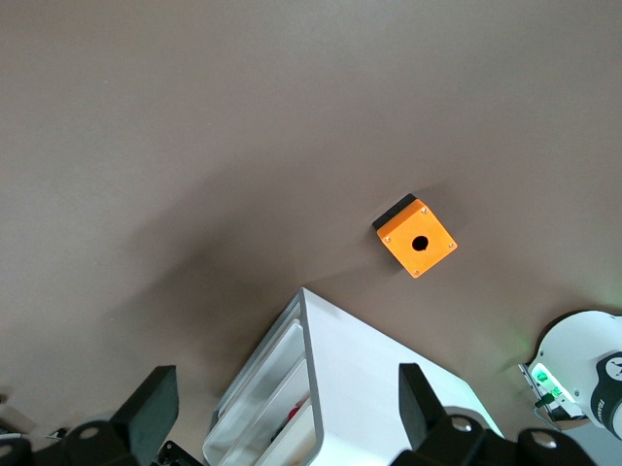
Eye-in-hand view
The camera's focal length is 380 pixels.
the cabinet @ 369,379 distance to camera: 443mm
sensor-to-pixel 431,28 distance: 451mm
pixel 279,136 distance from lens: 486mm
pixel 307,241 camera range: 541mm
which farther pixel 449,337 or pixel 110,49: pixel 449,337
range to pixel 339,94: 472mm
